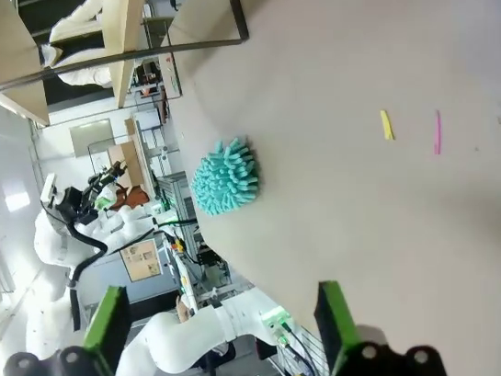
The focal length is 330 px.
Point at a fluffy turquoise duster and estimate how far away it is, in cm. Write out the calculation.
Position in the image: (225, 184)
Endpoints: (214, 151), (235, 208)
Size in pixels = sqrt((235 - 214)**2 + (208 - 151)**2) = 61 px
Physical size ~ 10.6 cm
Depth = focal length * physical size / size in pixels = 330 * 10.6 / 61 = 57.3 cm
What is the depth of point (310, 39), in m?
0.288
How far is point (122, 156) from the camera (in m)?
2.419
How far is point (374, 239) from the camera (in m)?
0.285
